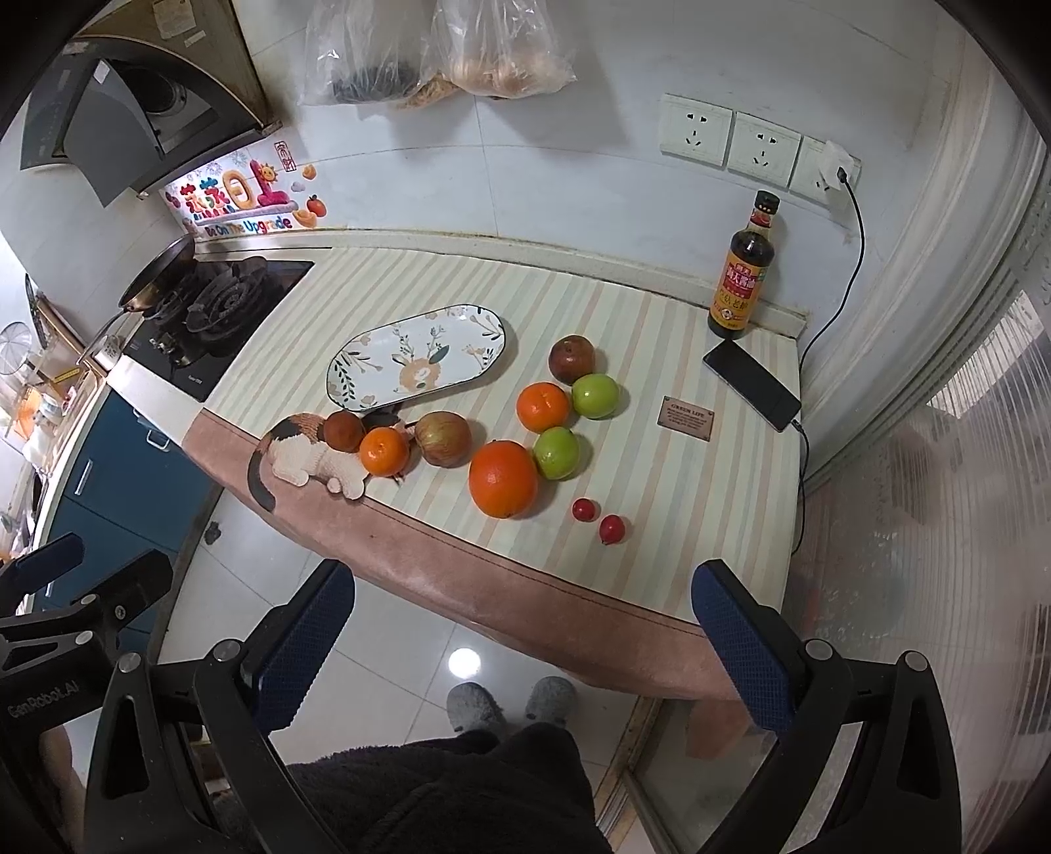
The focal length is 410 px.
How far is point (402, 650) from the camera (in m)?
1.10
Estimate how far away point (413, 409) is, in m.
0.55
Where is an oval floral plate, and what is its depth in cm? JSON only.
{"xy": [420, 358], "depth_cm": 58.5}
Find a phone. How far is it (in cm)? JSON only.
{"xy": [753, 383], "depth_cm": 51.5}
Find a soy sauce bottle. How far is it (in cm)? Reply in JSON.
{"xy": [745, 267], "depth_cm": 44.4}
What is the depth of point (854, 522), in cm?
42.6
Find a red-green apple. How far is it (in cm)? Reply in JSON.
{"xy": [443, 438], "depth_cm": 46.0}
